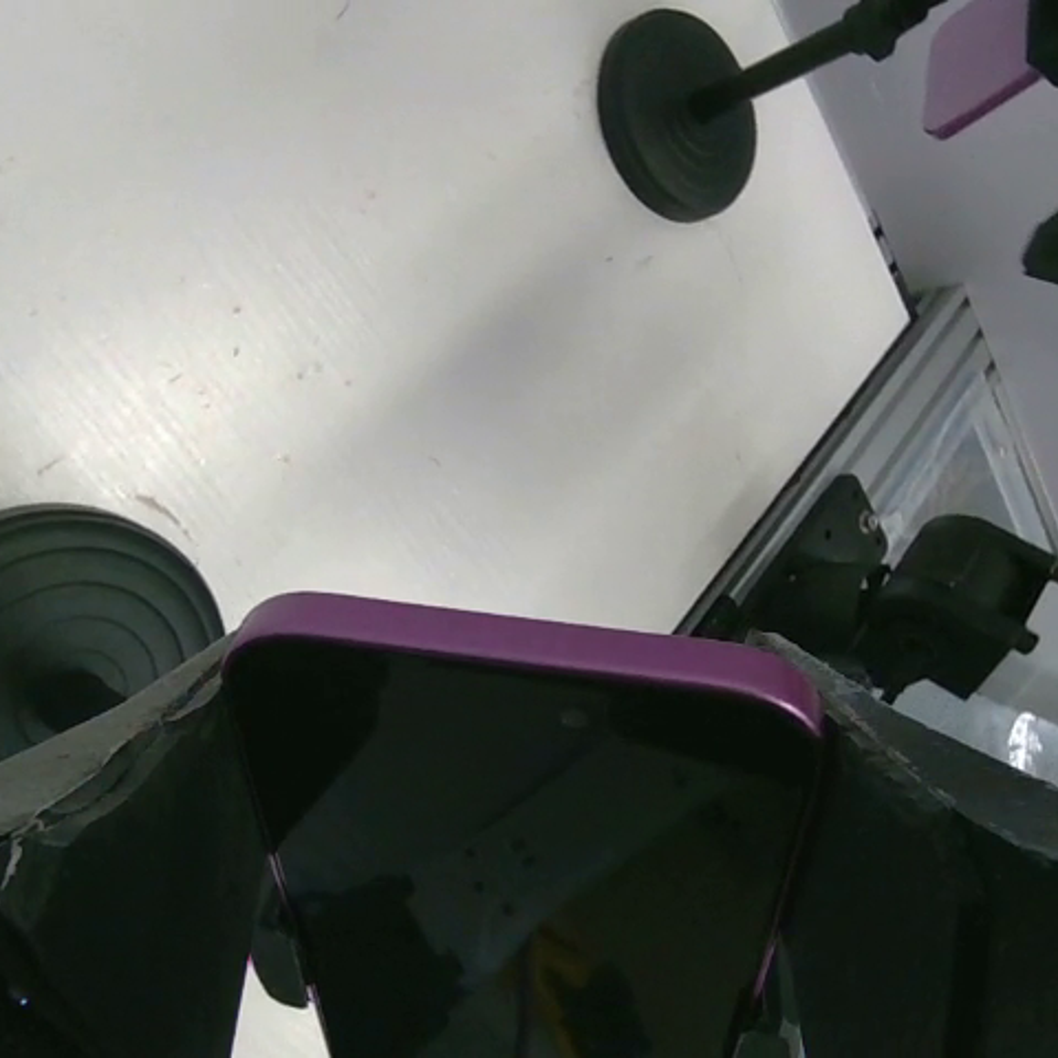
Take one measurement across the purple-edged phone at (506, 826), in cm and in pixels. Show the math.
Real size ≈ 6.8 cm
Endpoints: (263, 826), (801, 826)
Apparent size = 801 - 263 = 538 px
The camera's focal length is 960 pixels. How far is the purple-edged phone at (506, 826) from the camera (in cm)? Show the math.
Depth = focal length * real size / apparent size = 960 * 6.8 / 538 = 12.1 cm
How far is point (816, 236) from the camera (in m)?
0.616
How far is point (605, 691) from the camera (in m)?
0.106
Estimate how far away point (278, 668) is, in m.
0.112
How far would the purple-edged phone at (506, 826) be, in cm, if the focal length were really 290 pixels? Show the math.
Depth = focal length * real size / apparent size = 290 * 6.8 / 538 = 3.7 cm
